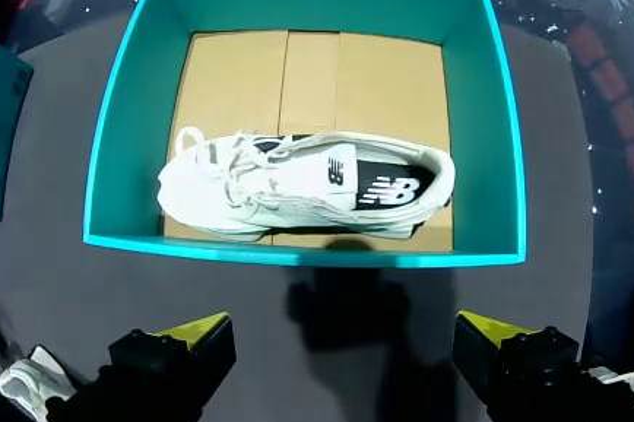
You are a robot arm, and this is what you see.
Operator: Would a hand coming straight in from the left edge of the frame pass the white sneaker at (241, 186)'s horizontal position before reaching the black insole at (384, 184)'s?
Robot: yes
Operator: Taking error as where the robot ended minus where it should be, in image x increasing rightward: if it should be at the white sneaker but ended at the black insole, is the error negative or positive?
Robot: positive
